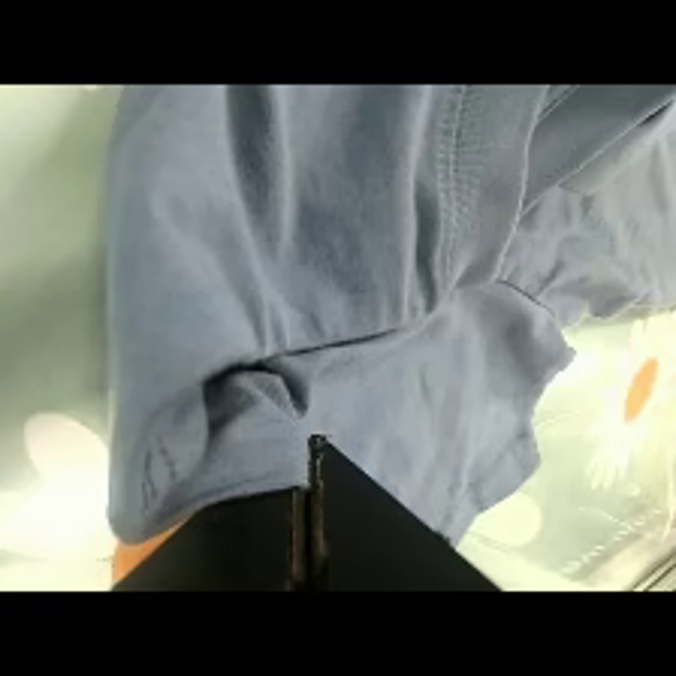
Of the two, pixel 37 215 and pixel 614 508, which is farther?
pixel 614 508

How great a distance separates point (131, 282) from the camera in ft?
0.490

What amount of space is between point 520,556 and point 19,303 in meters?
0.301

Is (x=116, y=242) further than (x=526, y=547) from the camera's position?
No

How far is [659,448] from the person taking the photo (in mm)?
474

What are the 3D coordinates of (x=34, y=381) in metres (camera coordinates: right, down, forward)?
(-0.058, 0.007, 0.151)

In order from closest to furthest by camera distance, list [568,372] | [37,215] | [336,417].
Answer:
[37,215]
[336,417]
[568,372]

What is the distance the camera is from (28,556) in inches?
6.44

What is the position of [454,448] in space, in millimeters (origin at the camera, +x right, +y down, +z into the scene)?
(53, 38, 278)

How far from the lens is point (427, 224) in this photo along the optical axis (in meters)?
0.213

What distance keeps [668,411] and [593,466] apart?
0.326ft

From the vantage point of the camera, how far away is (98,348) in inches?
6.27

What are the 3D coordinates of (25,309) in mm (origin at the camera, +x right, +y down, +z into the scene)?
(-58, -8, 145)

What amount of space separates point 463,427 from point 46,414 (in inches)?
6.60

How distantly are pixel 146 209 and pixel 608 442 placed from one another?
33.3 cm

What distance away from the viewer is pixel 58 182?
14.2 centimetres

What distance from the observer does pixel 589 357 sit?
13.61 inches

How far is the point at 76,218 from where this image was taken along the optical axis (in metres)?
0.147

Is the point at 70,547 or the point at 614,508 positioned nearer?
the point at 70,547

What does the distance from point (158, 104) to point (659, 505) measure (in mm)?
495

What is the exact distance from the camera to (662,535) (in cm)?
55.2

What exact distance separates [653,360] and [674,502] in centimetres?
18.9

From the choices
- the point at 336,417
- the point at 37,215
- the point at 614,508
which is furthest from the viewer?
the point at 614,508
